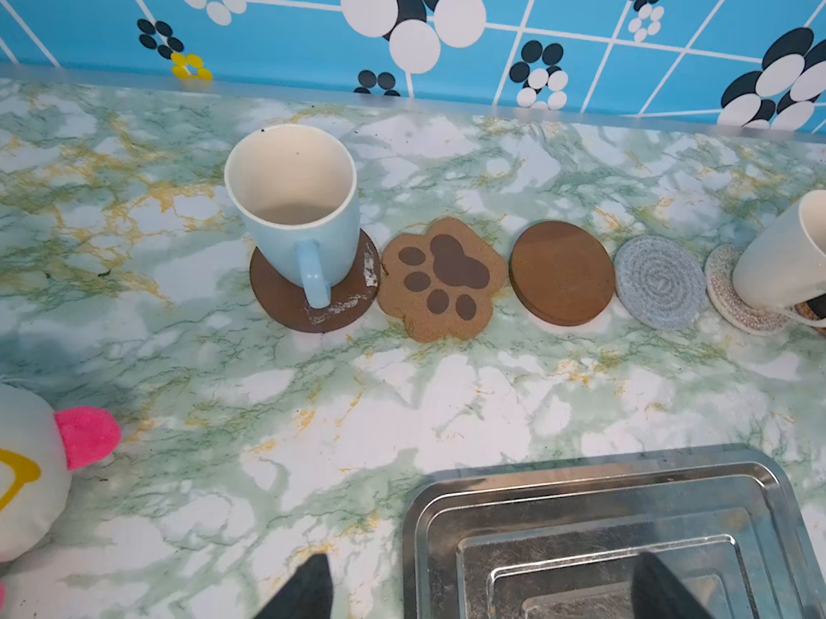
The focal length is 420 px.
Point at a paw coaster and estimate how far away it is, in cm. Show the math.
Position in the image: (447, 273)
Edges: (395, 238), (486, 325)
Span in the image = √((486 - 395)² + (325 - 238)²) = 126 px
Actual span ≈ 12.1 cm
Depth = focal length × actual span / span in the image = 420 × 12.1 / 126 = 40.3 cm
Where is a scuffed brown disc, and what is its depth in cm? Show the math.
Position in the image: (561, 266)
Edges: (522, 233), (601, 312)
Span in the image = √((601 - 522)² + (312 - 233)²) = 112 px
Actual span ≈ 11.0 cm
Depth = focal length × actual span / span in the image = 420 × 11.0 / 112 = 41.2 cm
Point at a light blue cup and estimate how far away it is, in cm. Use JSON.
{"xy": [292, 171], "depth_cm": 32.5}
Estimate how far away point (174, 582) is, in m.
0.29
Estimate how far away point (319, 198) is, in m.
0.35
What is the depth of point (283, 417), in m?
0.35
